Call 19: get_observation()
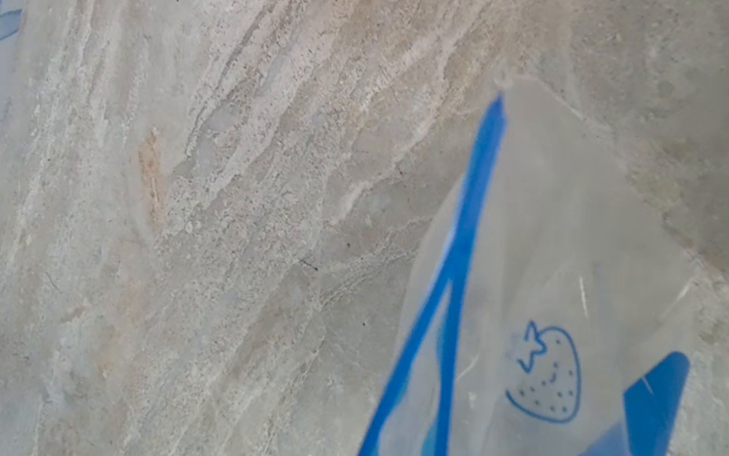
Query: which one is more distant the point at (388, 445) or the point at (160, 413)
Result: The point at (160, 413)
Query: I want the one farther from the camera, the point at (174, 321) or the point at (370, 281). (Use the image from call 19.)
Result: The point at (174, 321)
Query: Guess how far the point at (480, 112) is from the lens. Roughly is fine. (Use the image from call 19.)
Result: Roughly 25 cm
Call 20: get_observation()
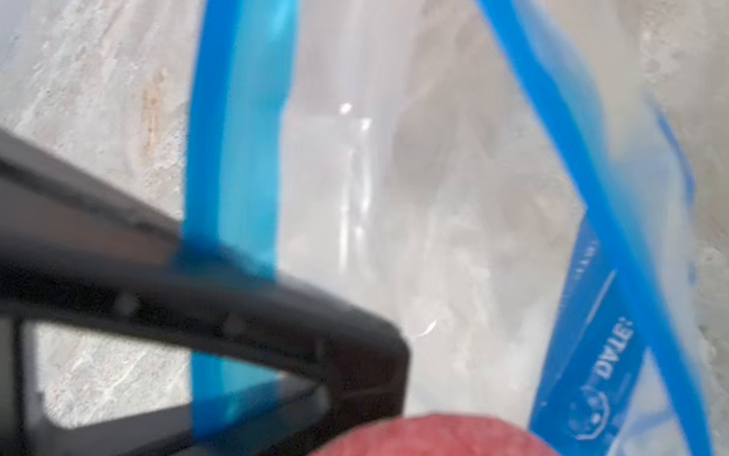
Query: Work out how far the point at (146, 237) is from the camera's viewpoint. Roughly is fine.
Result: Roughly 9 cm
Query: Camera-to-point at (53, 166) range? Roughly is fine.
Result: Roughly 9 cm
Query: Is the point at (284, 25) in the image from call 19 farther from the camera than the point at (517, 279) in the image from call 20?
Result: Yes
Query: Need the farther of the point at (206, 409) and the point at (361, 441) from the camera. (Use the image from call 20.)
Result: The point at (206, 409)
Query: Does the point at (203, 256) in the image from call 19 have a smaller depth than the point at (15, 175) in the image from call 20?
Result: No
